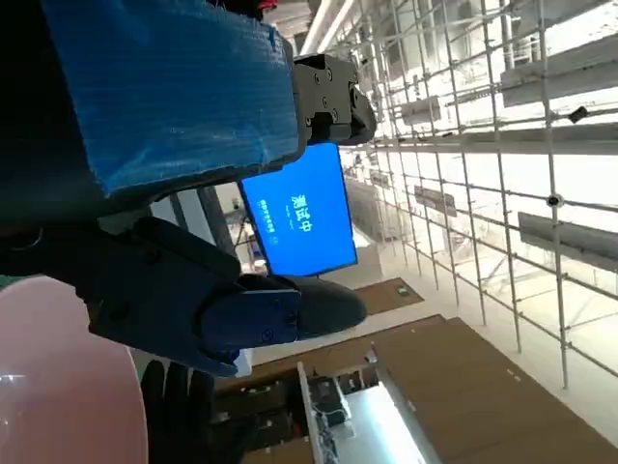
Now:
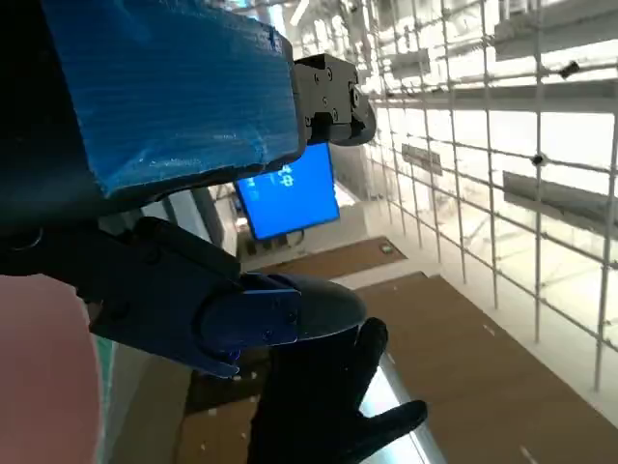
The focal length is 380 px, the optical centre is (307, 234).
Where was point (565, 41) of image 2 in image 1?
[571, 87]
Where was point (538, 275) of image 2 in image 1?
[562, 317]
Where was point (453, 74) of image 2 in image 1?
[463, 119]
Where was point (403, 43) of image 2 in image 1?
[412, 91]
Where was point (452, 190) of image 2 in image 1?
[467, 231]
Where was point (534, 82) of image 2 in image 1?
[544, 126]
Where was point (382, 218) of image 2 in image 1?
[397, 260]
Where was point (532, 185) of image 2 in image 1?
[549, 225]
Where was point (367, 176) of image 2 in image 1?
[381, 217]
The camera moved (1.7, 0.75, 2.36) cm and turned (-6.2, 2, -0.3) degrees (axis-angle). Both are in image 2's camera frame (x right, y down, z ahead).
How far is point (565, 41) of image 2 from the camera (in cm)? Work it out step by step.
Same point in image 1: (571, 87)
Lens distortion: small
With the camera's turn undone = (571, 87) rotated by (6.2, -2, 0.3) degrees = (565, 43)
Shift in y = 43 - 41 = 2 px, too small to triangulate
Depth ~ 227.3 cm
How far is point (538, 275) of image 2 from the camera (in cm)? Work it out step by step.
Same point in image 1: (562, 317)
Lens distortion: small
With the camera's turn undone = (562, 317) rotated by (6.2, -2, 0.3) degrees = (539, 275)
Shift in x = 539 - 538 = 1 px, too small to triangulate
Depth ~ 302.7 cm
